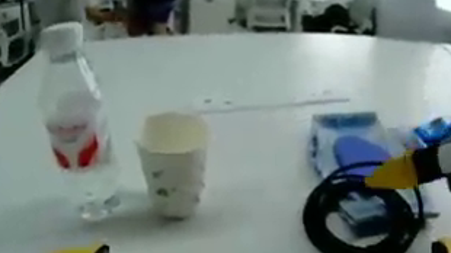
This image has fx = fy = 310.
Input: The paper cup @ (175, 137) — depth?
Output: Approximately 28.1 centimetres.
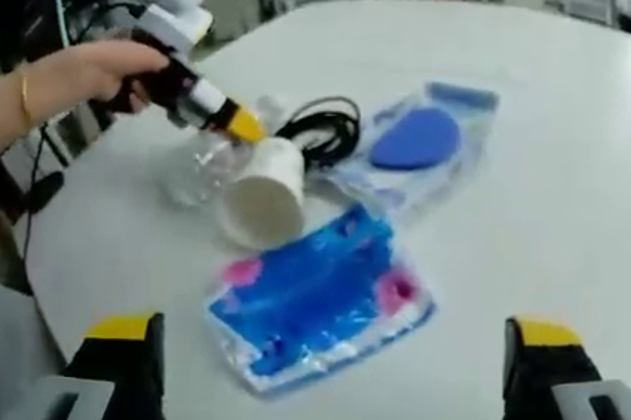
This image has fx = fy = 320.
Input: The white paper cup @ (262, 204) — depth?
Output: Approximately 22.8 centimetres.
